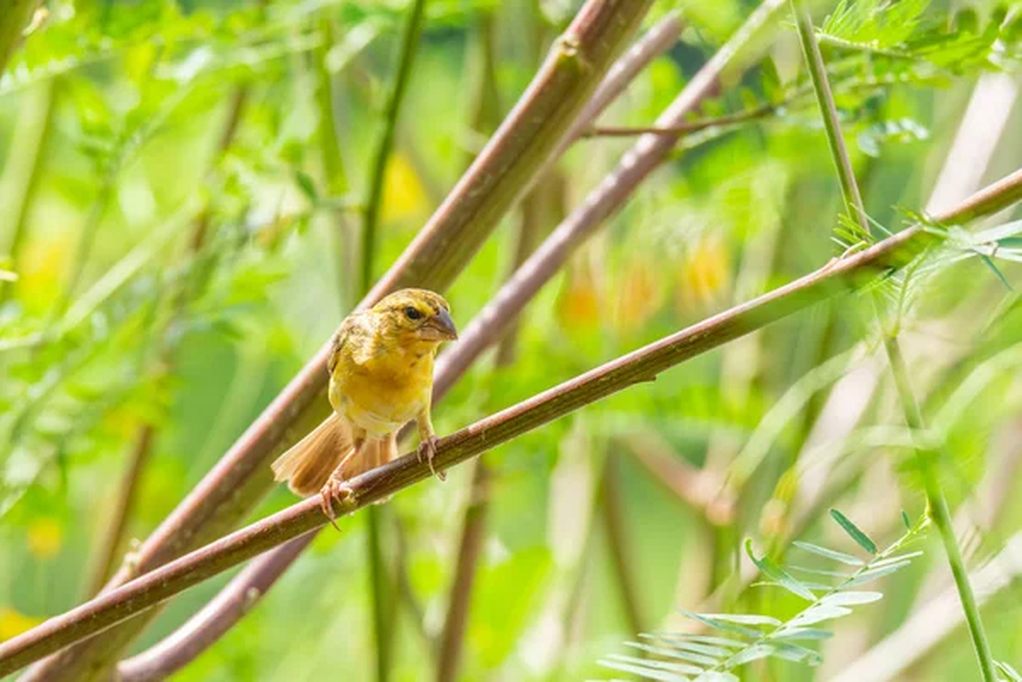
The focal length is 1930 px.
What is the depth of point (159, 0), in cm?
94.5
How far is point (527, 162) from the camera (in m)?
0.788
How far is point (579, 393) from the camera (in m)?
0.644
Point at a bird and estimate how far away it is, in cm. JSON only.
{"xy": [372, 394], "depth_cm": 89.2}
